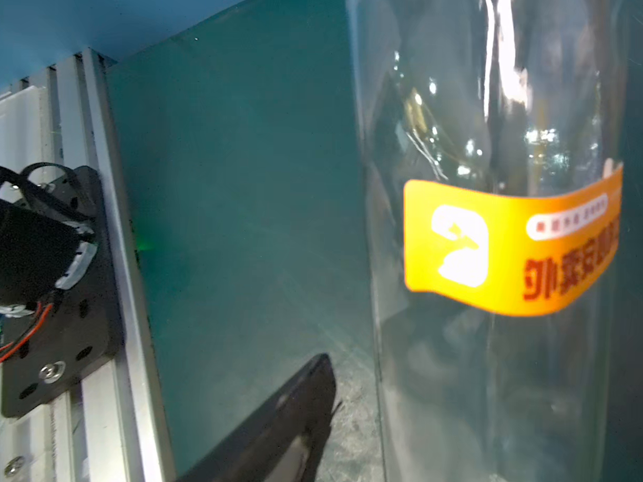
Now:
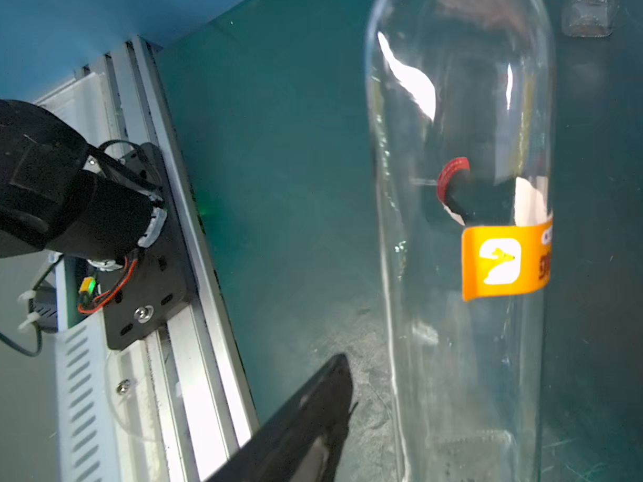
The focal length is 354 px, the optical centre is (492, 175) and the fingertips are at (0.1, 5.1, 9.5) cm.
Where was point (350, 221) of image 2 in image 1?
[311, 261]
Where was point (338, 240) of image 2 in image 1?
[295, 283]
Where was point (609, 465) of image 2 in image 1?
out of view
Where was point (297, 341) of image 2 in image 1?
[238, 405]
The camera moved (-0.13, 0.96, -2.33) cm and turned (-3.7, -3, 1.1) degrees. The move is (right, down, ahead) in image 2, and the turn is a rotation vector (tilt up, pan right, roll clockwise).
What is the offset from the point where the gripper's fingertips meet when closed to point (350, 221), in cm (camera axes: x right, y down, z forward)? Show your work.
Same point in image 1: (311, 261)
Lens distortion: small, but non-square pixels can throw off triangulation
Depth ≈ 32.2 cm
Right of the camera ≈ -12.9 cm
Down from the camera ≈ 3.9 cm
Offset = (right, down, depth) − fingertips = (-12.9, 3.9, 32.2) − (0.1, 5.1, 9.5) = (-13.0, -1.2, 22.7) cm
Between the fingers? no
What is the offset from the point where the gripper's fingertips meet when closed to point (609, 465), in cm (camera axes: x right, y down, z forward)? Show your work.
Same point in image 1: out of view, so can't triangulate
Depth ≈ 21.9 cm
Right of the camera ≈ 7.2 cm
Down from the camera ≈ 16.8 cm
Offset = (right, down, depth) − fingertips = (7.2, 16.8, 21.9) − (0.1, 5.1, 9.5) = (7.1, 11.7, 12.4) cm
Between the fingers? no
